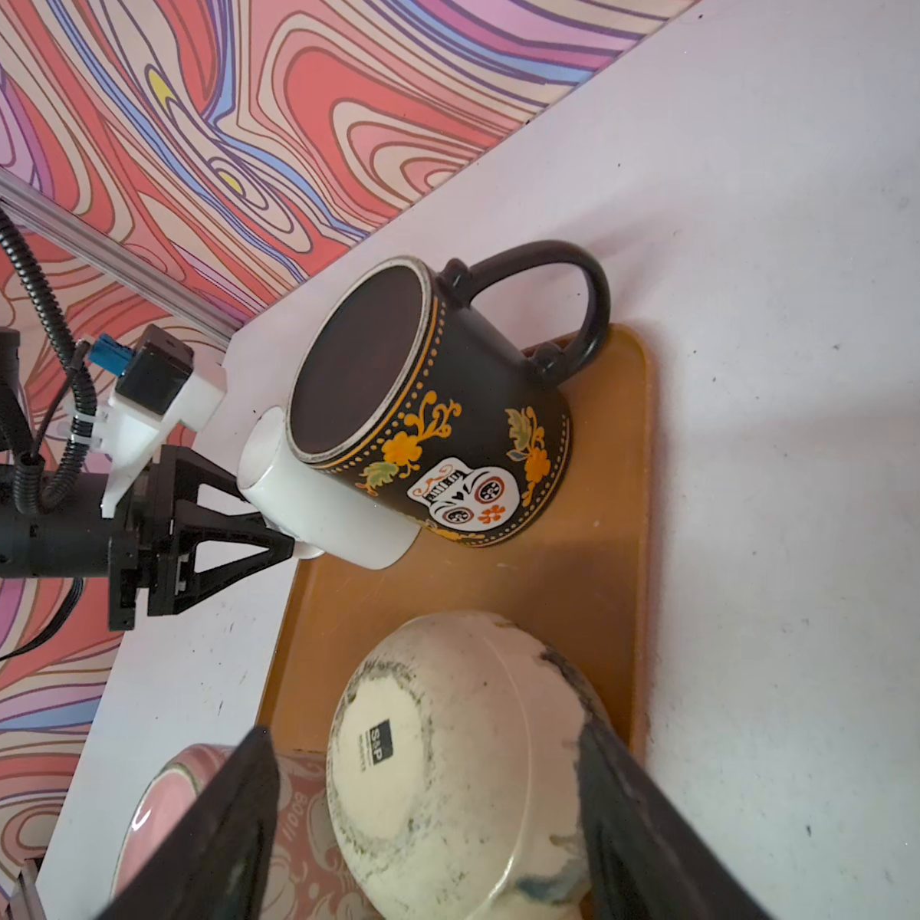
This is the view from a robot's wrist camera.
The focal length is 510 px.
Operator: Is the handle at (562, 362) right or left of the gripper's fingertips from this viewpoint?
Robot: right
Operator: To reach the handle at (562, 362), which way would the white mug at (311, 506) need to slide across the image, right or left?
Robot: right
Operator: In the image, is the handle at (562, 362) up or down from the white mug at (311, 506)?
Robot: up
